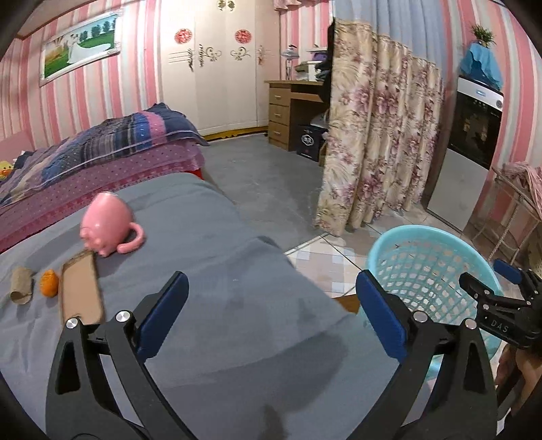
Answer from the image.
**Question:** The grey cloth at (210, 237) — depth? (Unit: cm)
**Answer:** 26.5 centimetres

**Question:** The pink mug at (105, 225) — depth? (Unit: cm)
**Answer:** 21.3 centimetres

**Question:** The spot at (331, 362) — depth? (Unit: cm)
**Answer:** 14.2 centimetres

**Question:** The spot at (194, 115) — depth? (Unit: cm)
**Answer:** 214.0 centimetres

